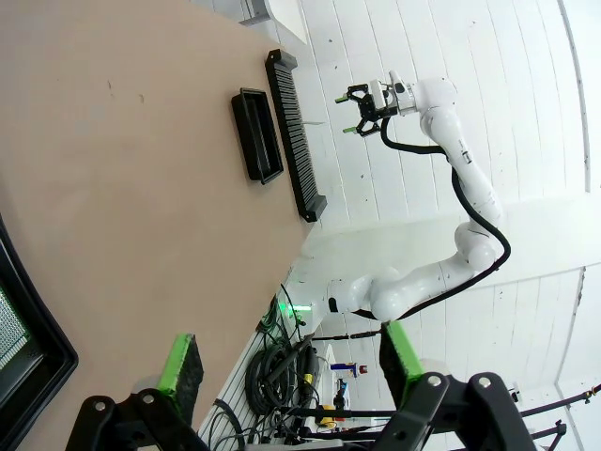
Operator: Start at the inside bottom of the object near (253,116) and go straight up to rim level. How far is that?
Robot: 2.1 centimeters
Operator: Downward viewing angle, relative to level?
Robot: 16 deg
